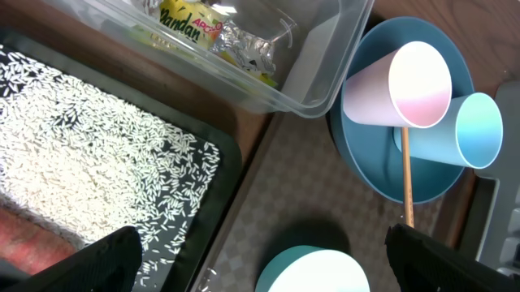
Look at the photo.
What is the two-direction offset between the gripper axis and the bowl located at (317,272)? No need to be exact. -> Right 52 mm; down 140 mm.
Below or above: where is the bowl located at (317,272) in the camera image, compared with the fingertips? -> Below.
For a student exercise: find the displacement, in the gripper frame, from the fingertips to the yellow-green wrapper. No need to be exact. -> Left 63 mm; up 64 mm; forward 186 mm.
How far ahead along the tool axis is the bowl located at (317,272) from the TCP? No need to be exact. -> About 97 mm.
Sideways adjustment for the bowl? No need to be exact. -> Right 52 mm.
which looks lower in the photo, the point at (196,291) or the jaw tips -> The point at (196,291).
